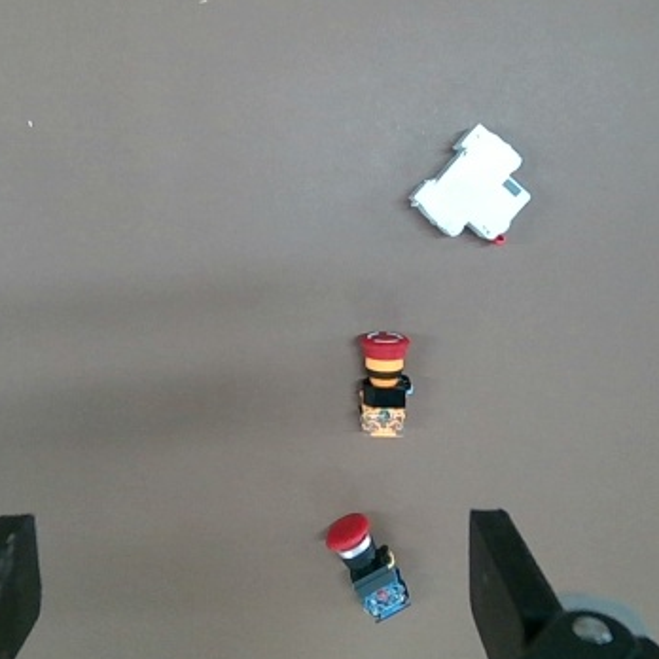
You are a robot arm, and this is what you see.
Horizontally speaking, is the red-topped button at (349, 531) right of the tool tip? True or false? true
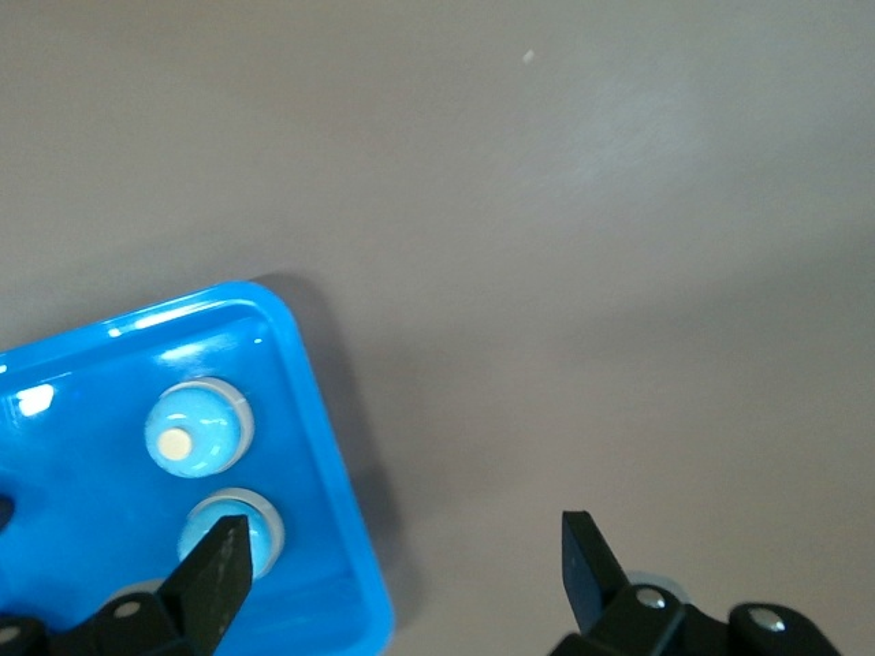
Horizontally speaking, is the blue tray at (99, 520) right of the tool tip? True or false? false
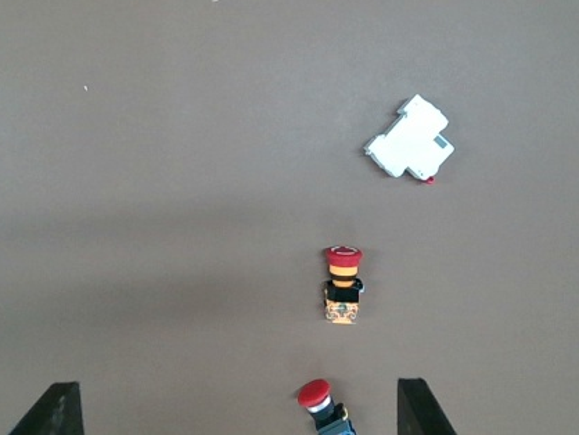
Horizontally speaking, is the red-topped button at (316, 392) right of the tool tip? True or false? true
